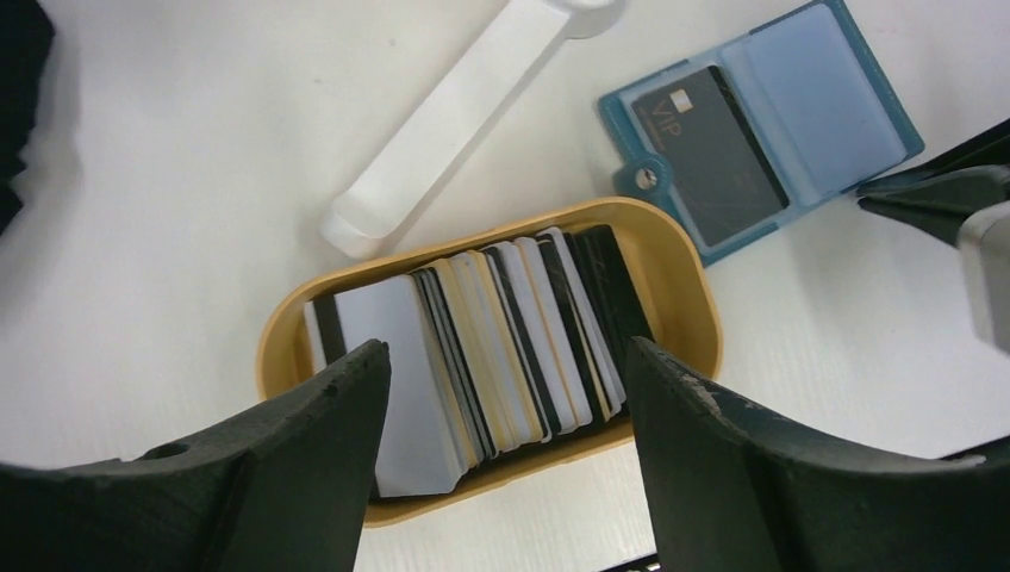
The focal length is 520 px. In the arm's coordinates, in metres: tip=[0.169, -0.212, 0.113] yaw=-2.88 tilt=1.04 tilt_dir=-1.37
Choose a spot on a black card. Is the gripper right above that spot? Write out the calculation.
Black card: at (699, 131)
Spot straight below the gripper: (489, 356)
Error right in the picture ~ 0.111 m
Error up in the picture ~ 0.117 m
Picture right, in the arm's axes = (cos(yaw), sin(yaw)) = (cos(-2.88), sin(-2.88)) = (-0.966, -0.259)
Picture up, in the arm's axes = (-sin(yaw), cos(yaw)) = (0.259, -0.966)
Move = error right * picture right + error up * picture up = 0.111 * (-0.966, -0.259) + 0.117 * (0.259, -0.966) = (-0.077, -0.142) m
Target = tip + move = (0.169, -0.212) + (-0.077, -0.142) = (0.092, -0.354) m
Distance to move = sqrt((-0.077)**2 + (-0.142)**2) = 0.162 m
Lined up (within 0.02 m)? 0.162 >= 0.02, so no
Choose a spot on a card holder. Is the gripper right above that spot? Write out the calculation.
Card holder: at (829, 125)
Spot straight below the gripper: (489, 356)
Error right in the picture ~ 0.184 m
Error up in the picture ~ 0.124 m
Picture right, in the arm's axes = (cos(yaw), sin(yaw)) = (cos(-2.88), sin(-2.88)) = (-0.966, -0.259)
Picture up, in the arm's axes = (-sin(yaw), cos(yaw)) = (0.259, -0.966)
Move = error right * picture right + error up * picture up = 0.184 * (-0.966, -0.259) + 0.124 * (0.259, -0.966) = (-0.146, -0.167) m
Target = tip + move = (0.169, -0.212) + (-0.146, -0.167) = (0.023, -0.379) m
Distance to move = sqrt((-0.146)**2 + (-0.167)**2) = 0.222 m
Lined up (within 0.02 m)? 0.222 >= 0.02, so no
